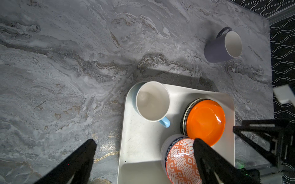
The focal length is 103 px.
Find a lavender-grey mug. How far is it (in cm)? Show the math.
Position in the image: (221, 46)
Edge pixels: (214, 39), (232, 58)
Apparent span = sqrt((232 - 214)**2 + (58 - 39)**2) = 26 px
Real span ~ 9.1 cm
Distance from the camera = focal length * real span / apparent span = 103 * 9.1 / 26 = 36.0 cm
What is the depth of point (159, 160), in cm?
33.1
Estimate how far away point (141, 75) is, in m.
0.34
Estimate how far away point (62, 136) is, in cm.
26.1
